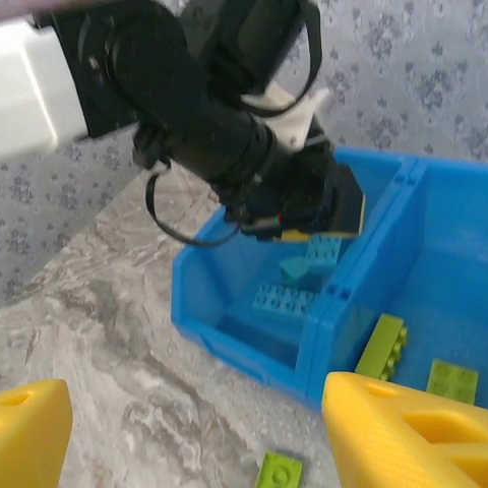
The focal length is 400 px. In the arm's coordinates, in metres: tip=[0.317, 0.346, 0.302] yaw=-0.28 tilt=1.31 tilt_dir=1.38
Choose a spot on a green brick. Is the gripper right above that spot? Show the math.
Green brick: at (452, 381)
Spot straight below the gripper: below the image
Offset right in the image ≈ 0.129 m
Offset up in the image ≈ 0.113 m
Image right, in the arm's axes = (cos(yaw), sin(yaw)) = (cos(-0.28), sin(-0.28)) = (0.961, -0.276)
Image up, in the arm's axes = (-sin(yaw), cos(yaw)) = (0.276, 0.961)
Move = offset right * image right + offset up * image up = 0.129 * (0.961, -0.276) + 0.113 * (0.276, 0.961) = (0.155, 0.073) m
Goal = tip + move = (0.317, 0.346) + (0.155, 0.073) = (0.472, 0.419) m
Length of the move = sqrt(0.155^2 + 0.073^2) = 0.171 m
Lined up (within 0.02 m)? 0.171 >= 0.02, so no
